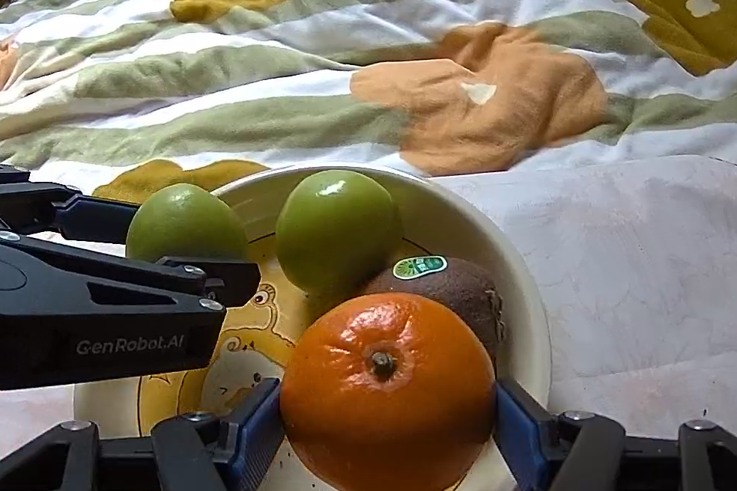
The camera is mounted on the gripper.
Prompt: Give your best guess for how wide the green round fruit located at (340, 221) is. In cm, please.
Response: 5.4 centimeters

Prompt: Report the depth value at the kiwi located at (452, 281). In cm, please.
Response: 20.8 centimeters

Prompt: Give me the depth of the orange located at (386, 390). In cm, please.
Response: 11.7 centimeters

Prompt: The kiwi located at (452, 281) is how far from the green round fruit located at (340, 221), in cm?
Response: 5.4 centimeters

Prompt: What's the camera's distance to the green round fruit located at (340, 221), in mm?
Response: 229 millimeters

